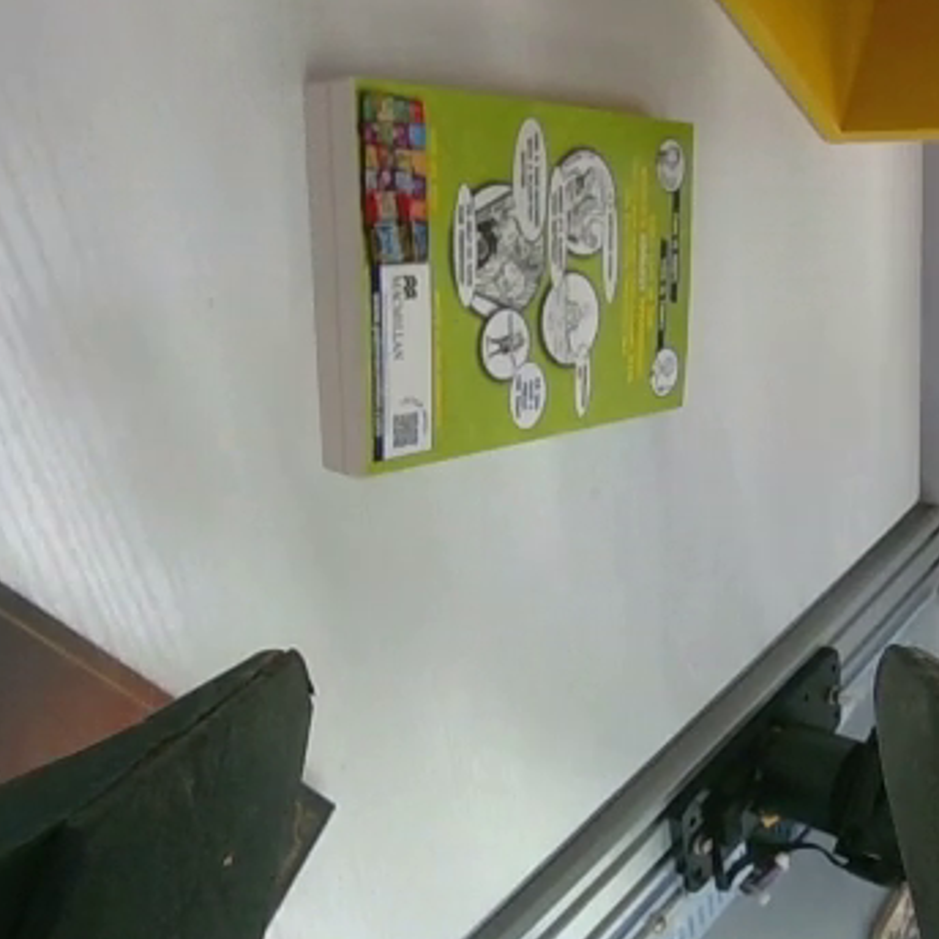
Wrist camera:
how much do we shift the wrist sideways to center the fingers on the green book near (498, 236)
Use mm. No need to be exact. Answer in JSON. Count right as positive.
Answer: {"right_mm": -35}
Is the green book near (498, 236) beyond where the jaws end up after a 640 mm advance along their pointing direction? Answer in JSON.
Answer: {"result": false}
